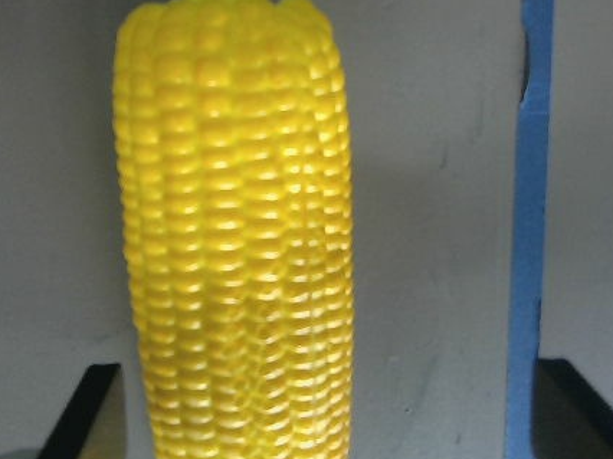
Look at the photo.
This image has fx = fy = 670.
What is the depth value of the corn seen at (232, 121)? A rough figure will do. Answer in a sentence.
Seen from the camera, the corn lies at a depth of 0.13 m.
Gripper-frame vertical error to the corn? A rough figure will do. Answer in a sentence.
In the eye-in-hand camera, the up/down gap between the gripper's aim and the corn is 0.06 m up.
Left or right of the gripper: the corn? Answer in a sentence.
The corn lies to the gripper's left.
